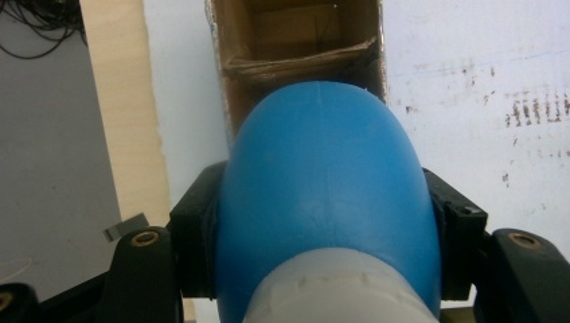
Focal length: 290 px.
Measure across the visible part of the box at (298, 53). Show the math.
Actual size ≈ 10.4 cm
Edges: (218, 68), (381, 39)
Apparent size = √((381 − 218)² + (68 − 39)²) = 166 px
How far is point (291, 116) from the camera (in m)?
0.083
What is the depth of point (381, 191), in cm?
7.2
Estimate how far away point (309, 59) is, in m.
0.200
